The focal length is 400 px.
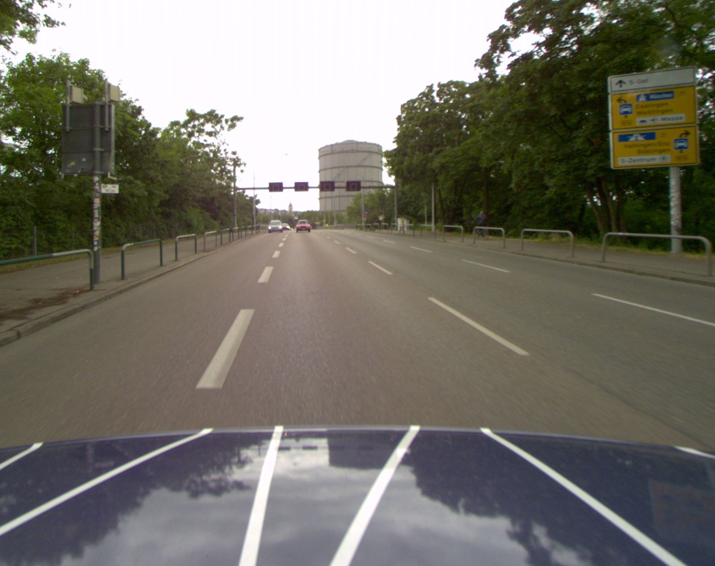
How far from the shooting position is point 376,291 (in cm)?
931

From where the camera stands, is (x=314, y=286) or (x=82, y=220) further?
(x=82, y=220)

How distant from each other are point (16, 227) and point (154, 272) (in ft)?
18.7

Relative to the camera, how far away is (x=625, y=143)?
593 inches

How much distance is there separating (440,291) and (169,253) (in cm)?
1349

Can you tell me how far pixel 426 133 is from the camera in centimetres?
3025

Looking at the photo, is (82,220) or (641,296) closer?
(641,296)

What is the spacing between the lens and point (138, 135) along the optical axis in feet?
61.1

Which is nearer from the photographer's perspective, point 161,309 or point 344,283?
point 161,309

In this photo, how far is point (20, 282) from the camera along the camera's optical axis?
9.09 meters

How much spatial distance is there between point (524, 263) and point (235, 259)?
10649 millimetres

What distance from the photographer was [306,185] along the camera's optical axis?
48.0 m

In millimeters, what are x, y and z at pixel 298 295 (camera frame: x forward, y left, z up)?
(8870, 1367, -283)

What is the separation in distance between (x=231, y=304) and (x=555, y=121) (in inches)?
658

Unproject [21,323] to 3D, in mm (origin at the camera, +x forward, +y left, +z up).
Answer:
(5722, 5422, -705)

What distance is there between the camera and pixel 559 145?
1867cm

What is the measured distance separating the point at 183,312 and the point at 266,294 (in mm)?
1995

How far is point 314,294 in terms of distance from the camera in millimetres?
8985

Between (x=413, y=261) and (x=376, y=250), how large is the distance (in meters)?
4.72

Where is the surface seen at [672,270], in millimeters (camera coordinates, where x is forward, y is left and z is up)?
(12852, -8263, 469)

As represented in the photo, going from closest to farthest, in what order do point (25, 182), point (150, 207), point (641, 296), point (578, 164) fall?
point (641, 296) → point (25, 182) → point (578, 164) → point (150, 207)

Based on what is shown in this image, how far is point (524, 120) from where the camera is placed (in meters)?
18.8

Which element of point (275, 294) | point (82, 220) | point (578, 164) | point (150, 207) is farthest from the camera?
point (150, 207)
